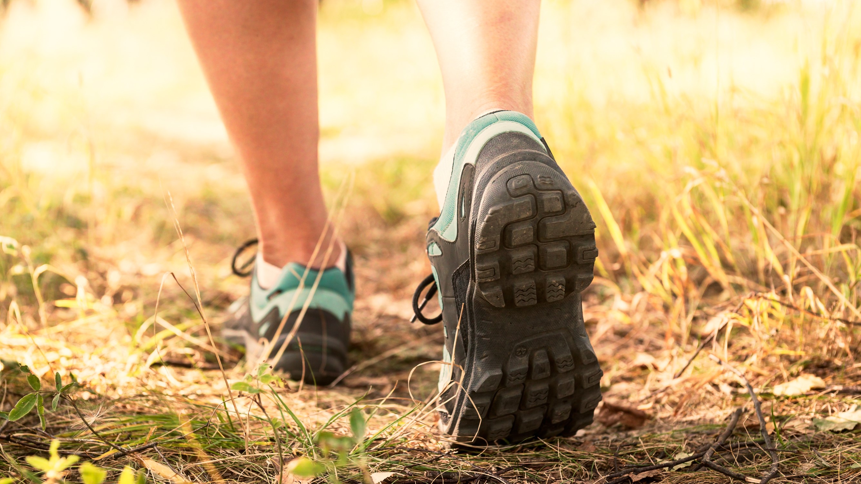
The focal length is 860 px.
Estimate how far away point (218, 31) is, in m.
0.749
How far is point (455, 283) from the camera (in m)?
0.618
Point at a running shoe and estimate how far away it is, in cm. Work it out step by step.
Location: (510, 288)
Edge pixels: (498, 111), (521, 439)
Size in pixels = √((521 - 498)² + (439 - 111)²) = 329 px
Real size ≈ 23.0 cm
Distance from the camera = focal length · real size / size in pixels = 860 · 23.0 / 329 = 60.1 cm
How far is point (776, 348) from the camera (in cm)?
72.6
